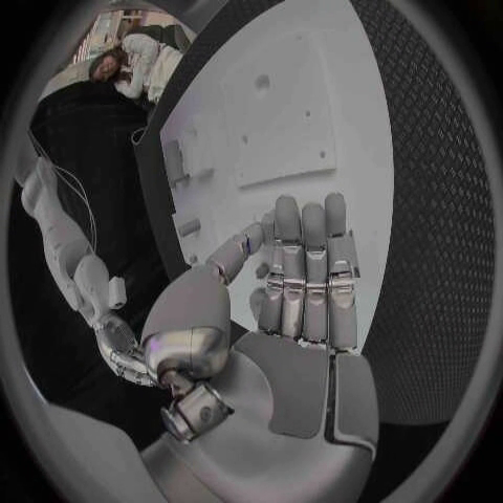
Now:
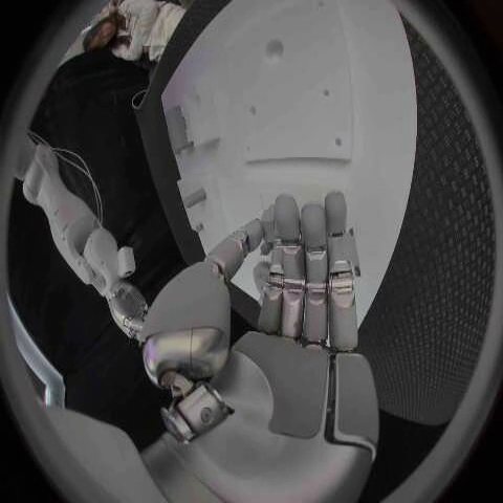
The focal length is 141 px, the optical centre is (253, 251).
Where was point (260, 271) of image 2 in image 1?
[256, 299]
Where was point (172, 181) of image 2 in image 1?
[166, 214]
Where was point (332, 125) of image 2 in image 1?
[315, 141]
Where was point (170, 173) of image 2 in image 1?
[165, 205]
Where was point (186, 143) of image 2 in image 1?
[181, 175]
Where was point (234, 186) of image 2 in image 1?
[228, 213]
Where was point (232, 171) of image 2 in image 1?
[226, 199]
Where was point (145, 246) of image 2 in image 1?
[137, 285]
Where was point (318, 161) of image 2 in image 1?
[305, 177]
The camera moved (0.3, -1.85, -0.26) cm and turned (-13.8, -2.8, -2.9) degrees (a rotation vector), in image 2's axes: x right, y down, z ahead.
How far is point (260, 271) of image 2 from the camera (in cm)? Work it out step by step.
Match in image 1: (256, 299)
Lens distortion: too large to triangulate
Depth ≈ 21.2 cm
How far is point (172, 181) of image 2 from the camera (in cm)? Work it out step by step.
Match in image 1: (166, 214)
Lens distortion: too large to triangulate
Depth ≈ 31.8 cm
